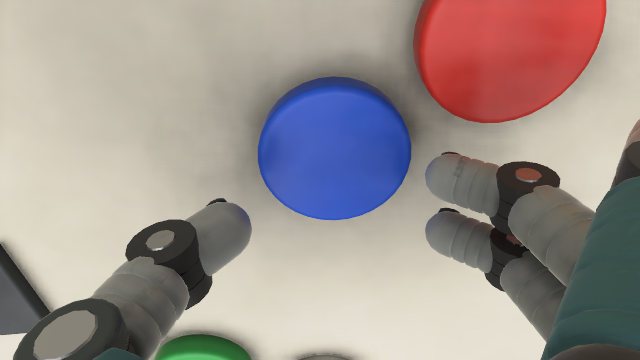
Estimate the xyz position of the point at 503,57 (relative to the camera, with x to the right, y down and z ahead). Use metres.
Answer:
(0.061, -0.041, 0.131)

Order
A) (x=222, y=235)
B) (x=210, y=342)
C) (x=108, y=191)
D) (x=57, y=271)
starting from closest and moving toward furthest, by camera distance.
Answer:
(x=222, y=235), (x=108, y=191), (x=57, y=271), (x=210, y=342)

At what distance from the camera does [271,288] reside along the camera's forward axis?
8.26 inches

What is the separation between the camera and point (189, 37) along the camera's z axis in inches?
5.48

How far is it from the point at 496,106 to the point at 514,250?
0.172 ft

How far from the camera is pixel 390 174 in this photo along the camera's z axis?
0.155 m

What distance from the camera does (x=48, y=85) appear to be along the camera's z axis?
147 millimetres

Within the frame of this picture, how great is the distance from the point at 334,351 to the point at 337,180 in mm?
135

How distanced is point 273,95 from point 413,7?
5.9cm

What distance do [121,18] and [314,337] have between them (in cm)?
18.9

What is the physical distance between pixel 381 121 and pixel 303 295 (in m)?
0.114

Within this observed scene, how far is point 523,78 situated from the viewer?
0.444ft

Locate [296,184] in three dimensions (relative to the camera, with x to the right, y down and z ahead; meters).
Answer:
(-0.009, 0.002, 0.157)

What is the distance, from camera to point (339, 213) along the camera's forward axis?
0.166 meters

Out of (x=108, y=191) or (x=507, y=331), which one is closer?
(x=108, y=191)

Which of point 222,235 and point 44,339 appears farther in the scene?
point 222,235

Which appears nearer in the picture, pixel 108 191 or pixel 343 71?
pixel 343 71

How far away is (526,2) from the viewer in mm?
122

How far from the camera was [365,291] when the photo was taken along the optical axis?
21.3 cm

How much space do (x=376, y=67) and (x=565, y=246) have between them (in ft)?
0.286

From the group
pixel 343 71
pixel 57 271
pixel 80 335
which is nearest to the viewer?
pixel 80 335

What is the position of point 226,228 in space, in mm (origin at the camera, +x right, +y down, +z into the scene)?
(-30, 15, 126)

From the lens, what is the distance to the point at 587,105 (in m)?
0.156
